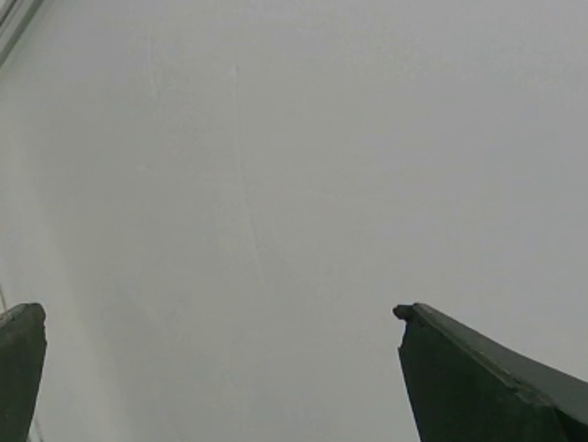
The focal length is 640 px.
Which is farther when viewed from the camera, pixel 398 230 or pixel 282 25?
pixel 282 25

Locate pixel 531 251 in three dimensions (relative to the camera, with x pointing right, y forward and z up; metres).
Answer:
(0.125, 0.351, -0.017)

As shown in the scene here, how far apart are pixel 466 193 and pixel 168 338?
0.860 feet

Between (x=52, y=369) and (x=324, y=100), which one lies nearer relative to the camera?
(x=324, y=100)

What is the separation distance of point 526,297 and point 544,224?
0.040 m

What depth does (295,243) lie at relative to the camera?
43.9 centimetres

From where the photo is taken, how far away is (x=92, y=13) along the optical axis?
584mm

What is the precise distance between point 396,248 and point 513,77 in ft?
0.380

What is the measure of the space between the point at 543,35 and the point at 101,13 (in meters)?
0.391

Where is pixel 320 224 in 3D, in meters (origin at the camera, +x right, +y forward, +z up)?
(0.016, 0.429, -0.002)

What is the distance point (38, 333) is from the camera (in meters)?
0.140

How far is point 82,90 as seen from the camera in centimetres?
58.7

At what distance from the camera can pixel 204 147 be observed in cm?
49.3

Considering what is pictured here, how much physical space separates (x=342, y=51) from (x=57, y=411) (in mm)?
418

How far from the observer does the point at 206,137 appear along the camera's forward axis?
0.493m

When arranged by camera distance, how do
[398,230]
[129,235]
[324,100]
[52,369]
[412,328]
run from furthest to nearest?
[52,369] > [129,235] > [324,100] > [398,230] > [412,328]

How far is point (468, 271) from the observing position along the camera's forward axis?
1.212ft

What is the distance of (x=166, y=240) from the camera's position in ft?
1.682

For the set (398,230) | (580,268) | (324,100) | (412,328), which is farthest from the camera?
(324,100)

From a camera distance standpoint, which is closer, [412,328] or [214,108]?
[412,328]

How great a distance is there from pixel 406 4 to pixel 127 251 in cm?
29.8

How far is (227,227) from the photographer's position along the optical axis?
18.72 inches

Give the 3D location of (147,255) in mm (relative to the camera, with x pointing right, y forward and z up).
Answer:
(-123, 525, -29)
